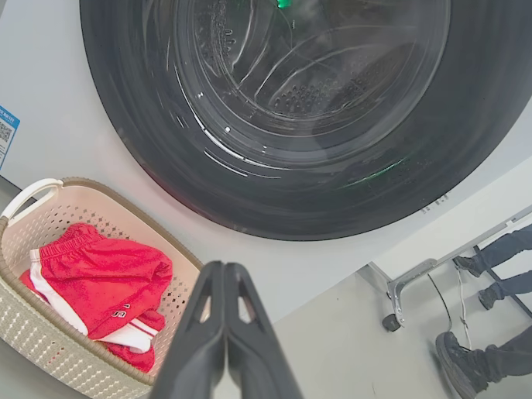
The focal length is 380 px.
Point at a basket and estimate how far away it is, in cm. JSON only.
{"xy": [72, 356], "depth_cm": 39.4}
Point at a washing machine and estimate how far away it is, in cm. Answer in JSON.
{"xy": [299, 84], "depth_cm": 43.7}
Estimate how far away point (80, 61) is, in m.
0.431
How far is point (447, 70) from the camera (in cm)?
35.8
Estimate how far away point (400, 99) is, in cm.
39.4
